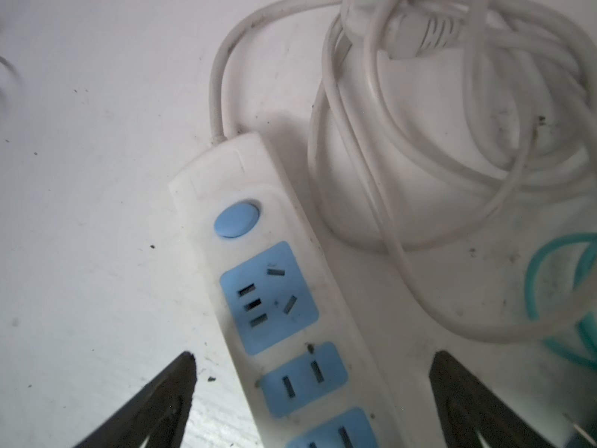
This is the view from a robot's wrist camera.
How far should you strafe to line up with the white power strip near 315,388? -> right 0.001 m
Which vertical adjustment, up or down in the camera picture, aims the jaws straight at the white power strip near 315,388? -> down
